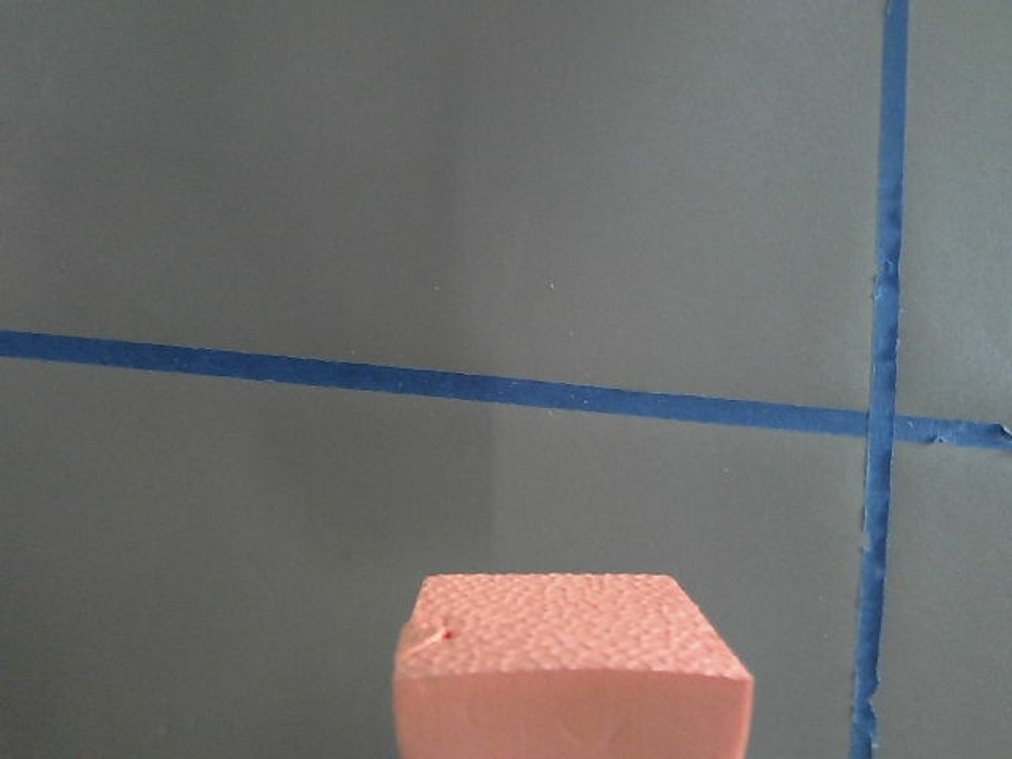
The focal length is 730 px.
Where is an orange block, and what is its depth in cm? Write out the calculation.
Position in the image: (517, 664)
Edge pixels: (396, 666), (742, 666)
Span in pixels = 742 - 396 = 346 px
Actual span ~ 5.5 cm
Depth = focal length * actual span / span in pixels = 730 * 5.5 / 346 = 11.6 cm
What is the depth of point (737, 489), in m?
0.278
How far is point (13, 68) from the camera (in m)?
0.278
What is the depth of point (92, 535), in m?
0.272
